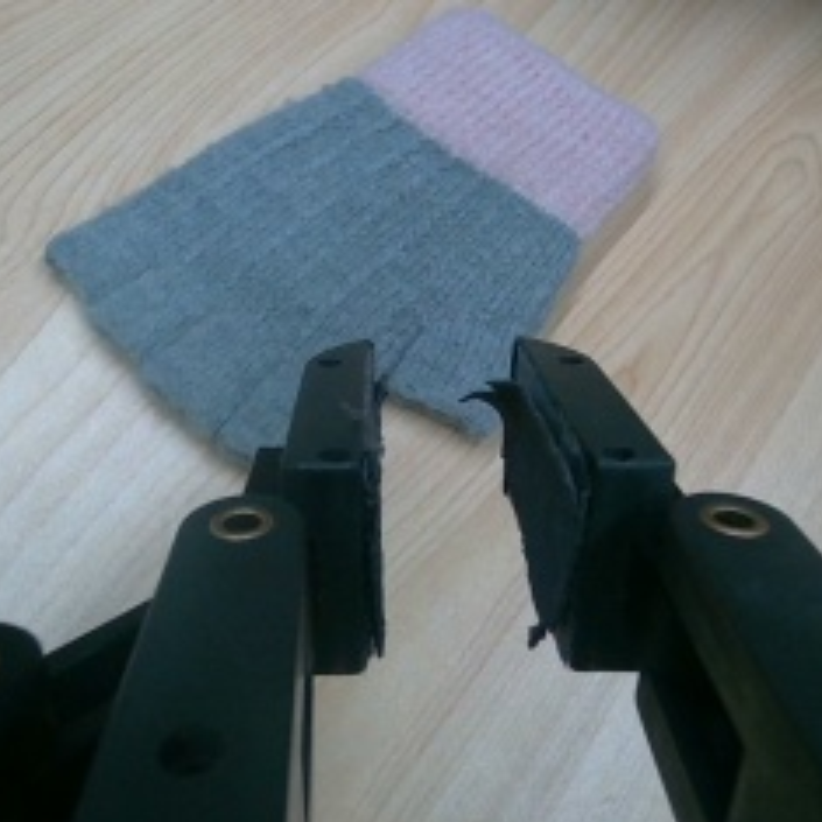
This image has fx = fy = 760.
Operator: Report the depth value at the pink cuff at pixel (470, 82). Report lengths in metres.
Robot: around 0.216 metres
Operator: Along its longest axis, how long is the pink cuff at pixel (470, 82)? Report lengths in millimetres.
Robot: around 78 millimetres
